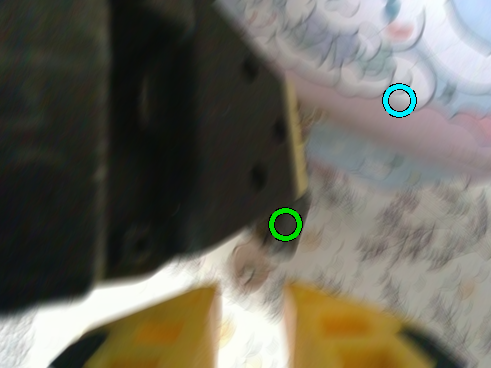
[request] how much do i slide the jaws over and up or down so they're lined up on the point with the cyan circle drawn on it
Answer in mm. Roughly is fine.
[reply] 53mm to the right, 54mm up
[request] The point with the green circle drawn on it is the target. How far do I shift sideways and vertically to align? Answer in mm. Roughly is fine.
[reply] 13mm to the right, 13mm up
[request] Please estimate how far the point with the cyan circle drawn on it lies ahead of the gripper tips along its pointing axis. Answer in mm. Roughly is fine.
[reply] about 38mm
